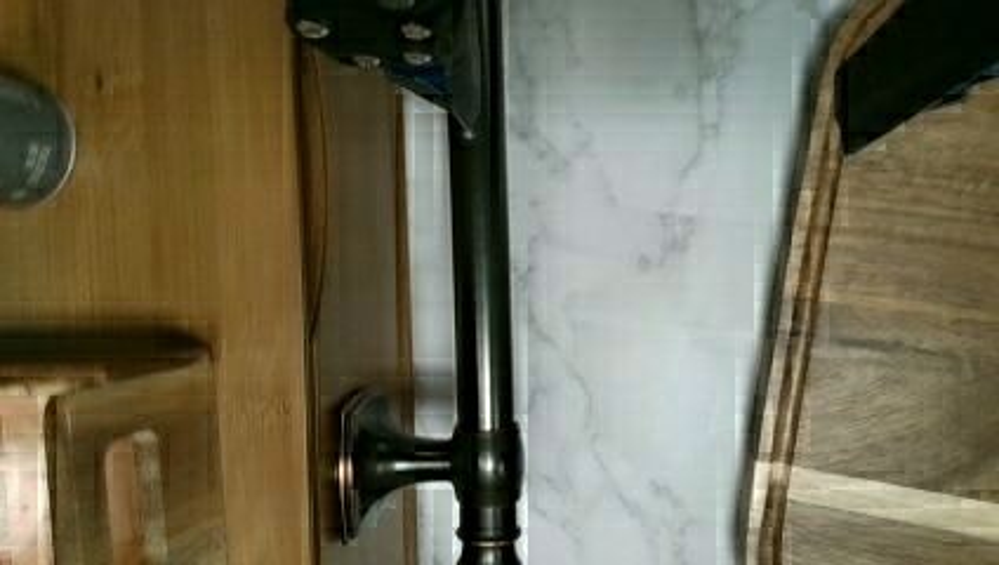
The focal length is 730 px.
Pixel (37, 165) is 5.3 in above the countertop.
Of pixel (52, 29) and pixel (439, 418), pixel (52, 29) is higher.
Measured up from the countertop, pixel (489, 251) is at 3.2 in.
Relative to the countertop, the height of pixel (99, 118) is 4.9 in.
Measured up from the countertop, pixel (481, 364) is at 3.2 in.
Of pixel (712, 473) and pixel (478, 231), pixel (478, 231) is higher.
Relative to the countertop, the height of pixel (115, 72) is 4.9 in.
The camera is 13.3 in above the countertop.
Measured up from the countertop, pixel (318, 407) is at 4.5 in.
